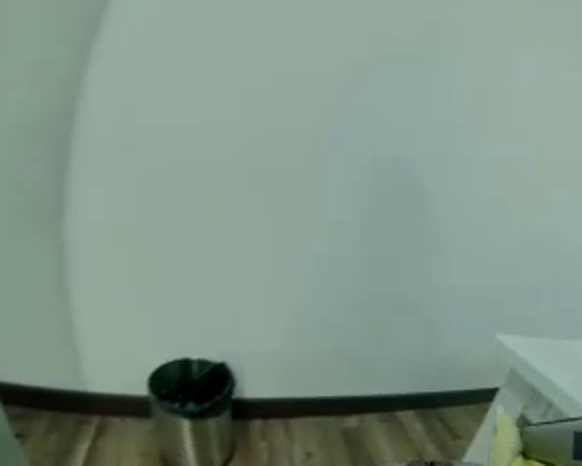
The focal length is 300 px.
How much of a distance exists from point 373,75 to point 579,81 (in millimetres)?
960

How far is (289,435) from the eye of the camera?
0.995 metres

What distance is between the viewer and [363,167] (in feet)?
3.092

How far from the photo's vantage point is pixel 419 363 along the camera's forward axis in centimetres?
109.9

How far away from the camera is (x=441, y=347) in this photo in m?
1.091

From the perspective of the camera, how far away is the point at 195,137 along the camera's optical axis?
895 millimetres

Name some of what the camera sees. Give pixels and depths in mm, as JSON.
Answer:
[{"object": "black liner", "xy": [193, 383], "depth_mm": 933}]

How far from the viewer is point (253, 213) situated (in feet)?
3.095

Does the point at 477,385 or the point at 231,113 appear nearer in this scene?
the point at 231,113

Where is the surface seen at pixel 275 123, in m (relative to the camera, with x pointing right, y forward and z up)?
(-0.054, 0.902, 0.305)

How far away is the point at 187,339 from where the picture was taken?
39.07 inches

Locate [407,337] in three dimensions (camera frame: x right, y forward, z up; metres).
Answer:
(0.431, 1.067, -0.399)

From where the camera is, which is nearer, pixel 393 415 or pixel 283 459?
pixel 283 459

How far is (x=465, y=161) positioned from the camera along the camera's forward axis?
0.953 meters

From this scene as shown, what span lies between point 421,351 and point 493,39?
1246 mm

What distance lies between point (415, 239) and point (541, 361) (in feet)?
2.461

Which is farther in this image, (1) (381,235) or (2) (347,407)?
(2) (347,407)

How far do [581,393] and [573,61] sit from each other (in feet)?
4.753
